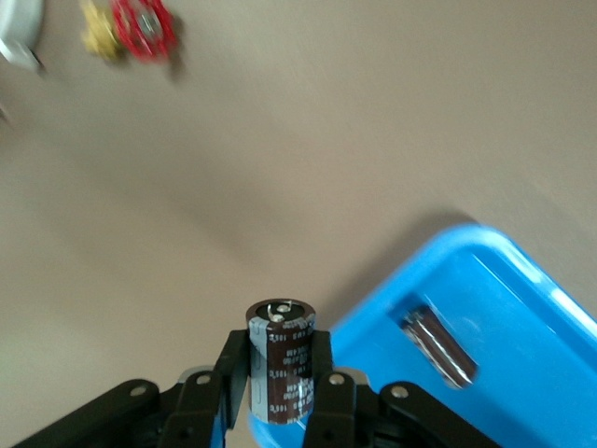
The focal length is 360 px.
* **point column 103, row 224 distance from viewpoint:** 34cm
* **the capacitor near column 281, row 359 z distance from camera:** 14cm
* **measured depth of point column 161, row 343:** 35cm
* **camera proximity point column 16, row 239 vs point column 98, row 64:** Point column 98, row 64
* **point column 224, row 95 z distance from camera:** 29cm
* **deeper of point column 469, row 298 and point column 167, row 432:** Point column 469, row 298
